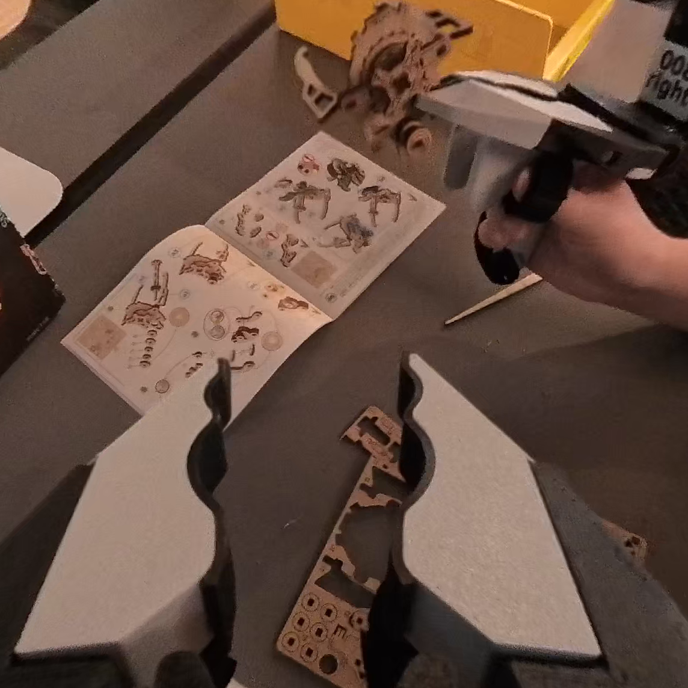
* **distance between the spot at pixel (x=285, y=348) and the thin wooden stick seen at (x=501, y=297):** 179mm
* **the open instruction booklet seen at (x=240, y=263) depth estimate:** 384mm
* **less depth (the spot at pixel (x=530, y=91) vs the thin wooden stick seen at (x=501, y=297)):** The spot at pixel (x=530, y=91)
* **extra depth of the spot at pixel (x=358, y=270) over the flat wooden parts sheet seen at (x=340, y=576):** 119mm
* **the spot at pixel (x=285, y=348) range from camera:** 344mm
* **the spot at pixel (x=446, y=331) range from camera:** 382mm
